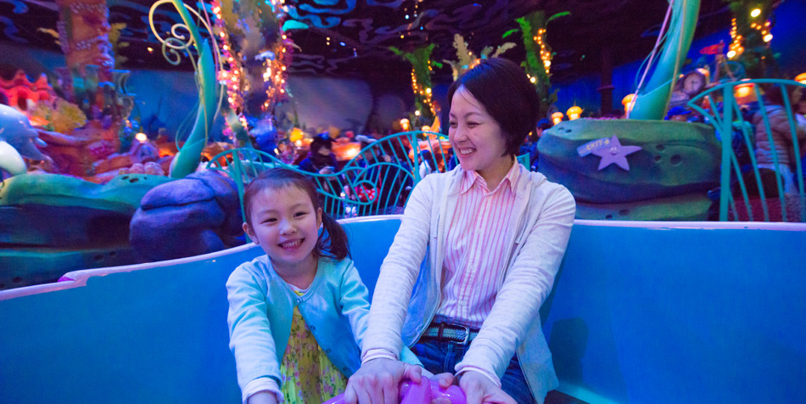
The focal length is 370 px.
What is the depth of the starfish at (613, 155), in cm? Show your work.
Edges: (592, 151), (638, 151)
Actual size ≈ 24.2 cm
Apparent size = 638 - 592 = 46 px
Distance from the camera = focal length * actual size / apparent size = 370 * 24.2 / 46 = 194.7 cm
